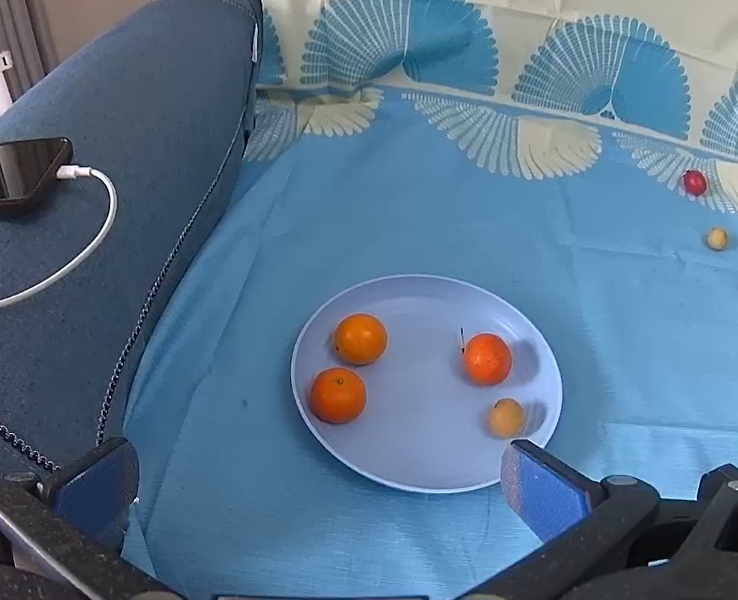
Would you say the point at x=657, y=435 is behind the point at x=241, y=95, depth-wise, from the camera's view?
=> no
How far back from the lens is the point at x=11, y=304?
=> about 0.257 m
how far is it the point at x=145, y=263 to the point at x=733, y=392
=> about 0.503 m
how far apart the point at x=657, y=435 and the point at x=11, y=304
=> about 0.446 m
The point at x=145, y=263 and the point at x=365, y=64: which of them is farther from the lens?
=> the point at x=365, y=64
As seen in the photo, which lies farther from the camera: the point at x=475, y=471 or the point at x=733, y=392?
=> the point at x=733, y=392
What is the distance between the point at x=241, y=95 and the point at x=475, y=471, measured point to point?
=> about 0.489 m
